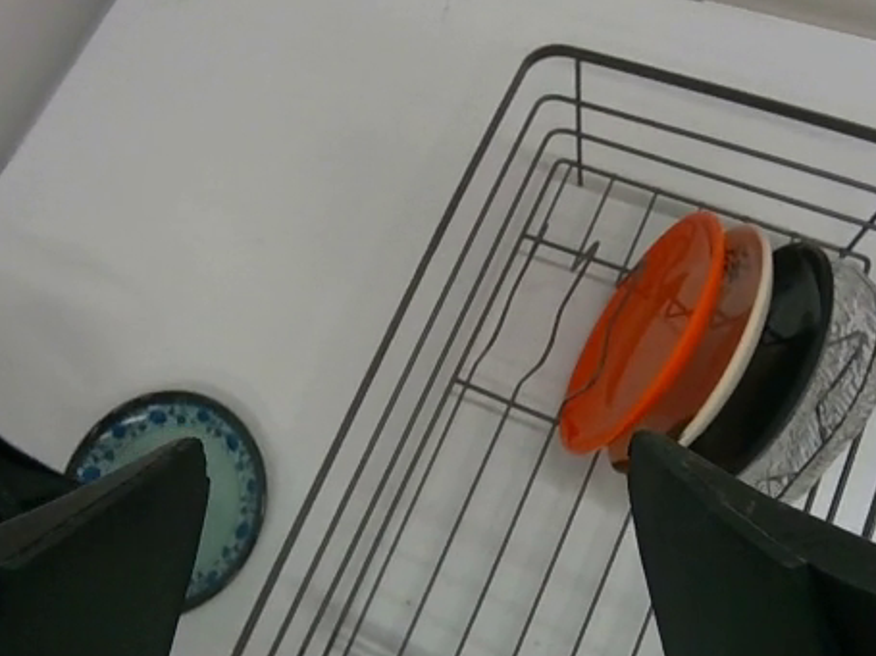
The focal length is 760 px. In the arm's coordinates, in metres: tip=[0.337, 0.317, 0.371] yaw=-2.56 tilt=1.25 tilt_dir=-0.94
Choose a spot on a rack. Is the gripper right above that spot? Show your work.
Rack: at (449, 643)
Spot straight below the gripper: (525, 585)
Gap right in the image ~ -0.047 m
Gap up in the image ~ -0.032 m
Image right, in the arm's axes = (cos(yaw), sin(yaw)) = (cos(-2.56), sin(-2.56)) = (-0.836, -0.549)
Image up, in the arm's axes = (-sin(yaw), cos(yaw)) = (0.549, -0.836)
Move = gap right * image right + gap up * image up = -0.047 * (-0.836, -0.549) + (-0.032) * (0.549, -0.836) = (0.022, 0.053) m
Target = tip + move = (0.337, 0.317) + (0.022, 0.053) = (0.359, 0.370) m
Length of the move = sqrt(0.022**2 + 0.053**2) = 0.057 m
Lined up (within 0.02 m)? 0.057 >= 0.02, so no
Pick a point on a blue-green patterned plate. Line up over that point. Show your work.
Blue-green patterned plate: at (151, 422)
Spot straight below the gripper: (525, 585)
Gap right in the image ~ -0.252 m
Gap up in the image ~ 0.113 m
Image right, in the arm's axes = (cos(yaw), sin(yaw)) = (cos(-2.56), sin(-2.56)) = (-0.836, -0.549)
Image up, in the arm's axes = (-sin(yaw), cos(yaw)) = (0.549, -0.836)
Move = gap right * image right + gap up * image up = -0.252 * (-0.836, -0.549) + 0.113 * (0.549, -0.836) = (0.273, 0.044) m
Target = tip + move = (0.337, 0.317) + (0.273, 0.044) = (0.610, 0.361) m
Length of the move = sqrt(0.273**2 + 0.044**2) = 0.277 m
Lined up already (within 0.02 m)? 0.277 >= 0.02, so no
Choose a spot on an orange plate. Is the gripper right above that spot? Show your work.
Orange plate: at (655, 318)
Spot straight below the gripper: (525, 585)
Gap right in the image ~ 0.081 m
Gap up in the image ~ 0.126 m
Image right, in the arm's axes = (cos(yaw), sin(yaw)) = (cos(-2.56), sin(-2.56)) = (-0.836, -0.549)
Image up, in the arm's axes = (-sin(yaw), cos(yaw)) = (0.549, -0.836)
Move = gap right * image right + gap up * image up = 0.081 * (-0.836, -0.549) + 0.126 * (0.549, -0.836) = (0.001, -0.150) m
Target = tip + move = (0.337, 0.317) + (0.001, -0.150) = (0.338, 0.167) m
Length of the move = sqrt(0.001**2 + (-0.150)**2) = 0.150 m
Lined up (within 0.02 m)? 0.150 >= 0.02, so no
